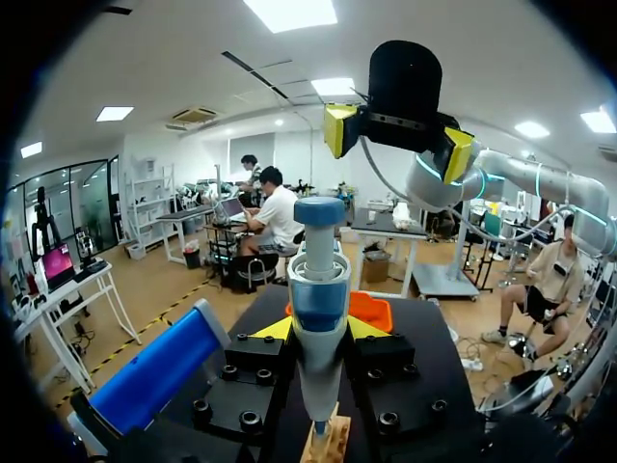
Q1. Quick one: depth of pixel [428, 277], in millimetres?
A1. It's 2213 mm away.

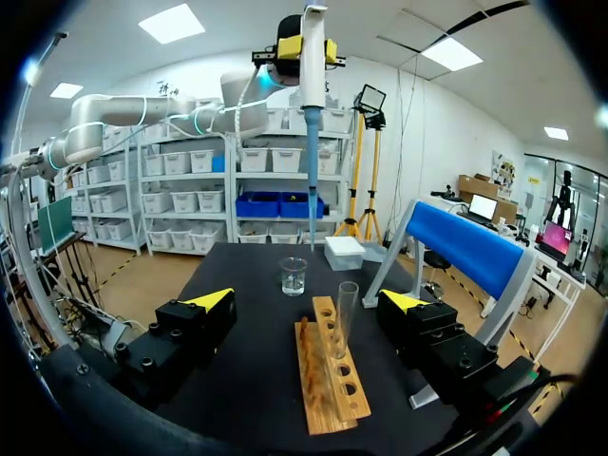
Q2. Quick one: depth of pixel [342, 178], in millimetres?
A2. It's 1905 mm away.

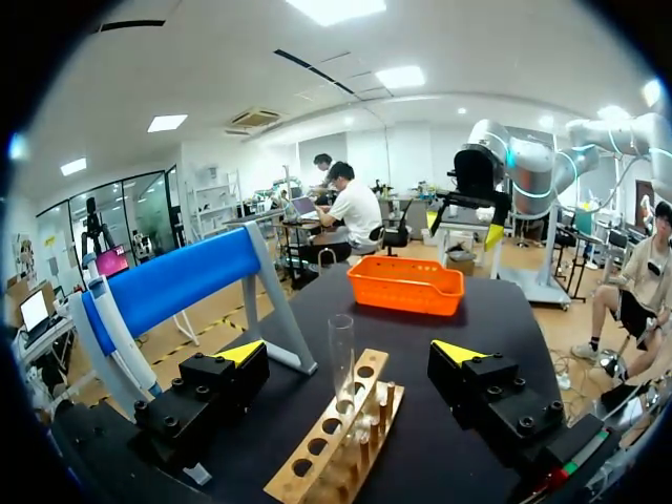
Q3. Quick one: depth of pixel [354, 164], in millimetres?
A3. It's 5405 mm away.

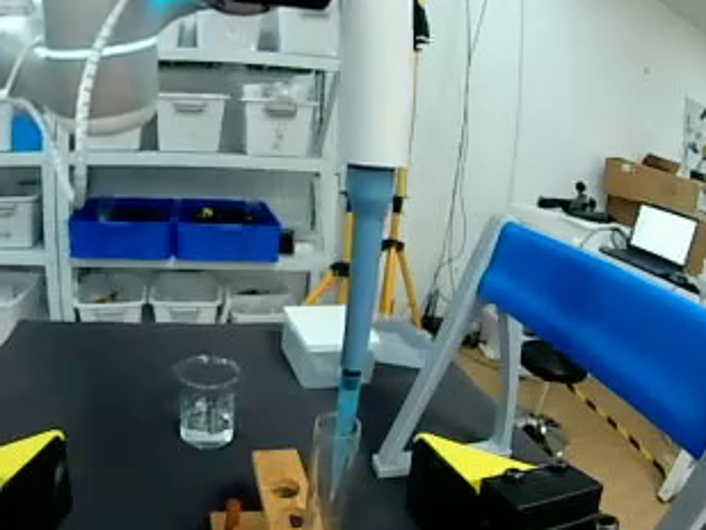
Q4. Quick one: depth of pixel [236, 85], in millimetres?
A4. It's 2102 mm away.

